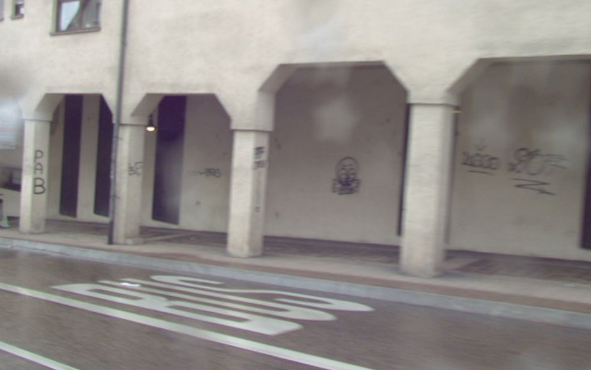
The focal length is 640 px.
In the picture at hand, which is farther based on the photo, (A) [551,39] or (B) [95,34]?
(B) [95,34]

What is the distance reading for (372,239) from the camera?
13.2 meters

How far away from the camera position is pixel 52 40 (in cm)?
1479

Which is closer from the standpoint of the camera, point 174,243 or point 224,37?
point 224,37

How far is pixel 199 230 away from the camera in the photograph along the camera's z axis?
16.1m

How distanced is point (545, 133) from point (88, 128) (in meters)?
13.0

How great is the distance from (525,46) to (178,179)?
33.4ft

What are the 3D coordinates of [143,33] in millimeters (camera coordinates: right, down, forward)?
(-3124, -3021, 12846)

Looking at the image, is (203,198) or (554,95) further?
(203,198)

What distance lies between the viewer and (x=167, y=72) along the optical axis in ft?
40.9

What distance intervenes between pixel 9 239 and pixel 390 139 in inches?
371

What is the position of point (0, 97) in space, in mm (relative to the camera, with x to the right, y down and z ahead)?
(-8024, -2315, 16857)

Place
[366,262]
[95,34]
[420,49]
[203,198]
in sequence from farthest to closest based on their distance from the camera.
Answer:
[203,198]
[95,34]
[366,262]
[420,49]

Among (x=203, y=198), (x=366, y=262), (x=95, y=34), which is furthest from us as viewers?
(x=203, y=198)

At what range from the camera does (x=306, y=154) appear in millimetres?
14167

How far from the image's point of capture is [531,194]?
11.4m

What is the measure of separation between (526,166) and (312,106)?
470 cm

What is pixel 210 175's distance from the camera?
1588 cm

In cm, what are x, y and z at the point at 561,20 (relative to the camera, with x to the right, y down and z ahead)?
(332, -200, 820)

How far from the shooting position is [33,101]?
15.3 meters

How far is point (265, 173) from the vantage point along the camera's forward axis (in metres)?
11.5

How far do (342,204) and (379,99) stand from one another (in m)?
2.26

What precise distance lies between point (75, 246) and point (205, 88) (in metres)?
4.75
